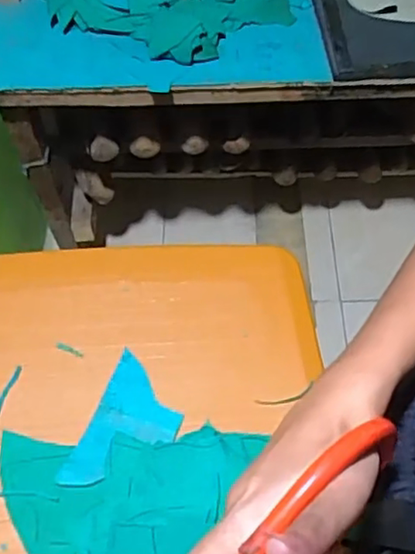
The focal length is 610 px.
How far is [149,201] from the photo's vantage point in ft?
4.403

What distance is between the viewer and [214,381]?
0.545 metres

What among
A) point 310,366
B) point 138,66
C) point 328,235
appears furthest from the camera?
point 328,235

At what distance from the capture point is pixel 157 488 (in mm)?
480

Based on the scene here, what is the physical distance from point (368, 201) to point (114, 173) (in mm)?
616

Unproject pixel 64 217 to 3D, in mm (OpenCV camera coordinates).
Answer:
(-264, -114, 1168)

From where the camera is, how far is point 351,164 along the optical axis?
1.247 meters

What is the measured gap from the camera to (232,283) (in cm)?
58.6

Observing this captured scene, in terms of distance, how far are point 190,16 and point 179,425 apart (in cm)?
60.2

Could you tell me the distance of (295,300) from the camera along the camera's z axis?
0.566 meters

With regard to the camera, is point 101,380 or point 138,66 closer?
point 101,380

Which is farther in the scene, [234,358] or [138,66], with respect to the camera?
[138,66]

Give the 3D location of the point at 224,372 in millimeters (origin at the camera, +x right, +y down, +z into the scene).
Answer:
(16, 81, 550)

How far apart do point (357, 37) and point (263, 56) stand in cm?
15.7

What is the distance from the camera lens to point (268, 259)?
0.586 m

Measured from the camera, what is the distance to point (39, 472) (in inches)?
20.12

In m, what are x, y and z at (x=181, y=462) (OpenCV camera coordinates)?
(-0.017, 0.135, 0.482)

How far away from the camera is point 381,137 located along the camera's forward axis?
110.6 centimetres

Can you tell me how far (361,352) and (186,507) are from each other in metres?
0.198

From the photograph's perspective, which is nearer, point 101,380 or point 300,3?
point 101,380

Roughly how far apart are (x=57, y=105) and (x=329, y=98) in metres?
0.404

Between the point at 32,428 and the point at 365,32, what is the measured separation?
2.434 feet

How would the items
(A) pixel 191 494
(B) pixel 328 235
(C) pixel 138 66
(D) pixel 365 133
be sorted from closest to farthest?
(A) pixel 191 494
(C) pixel 138 66
(D) pixel 365 133
(B) pixel 328 235
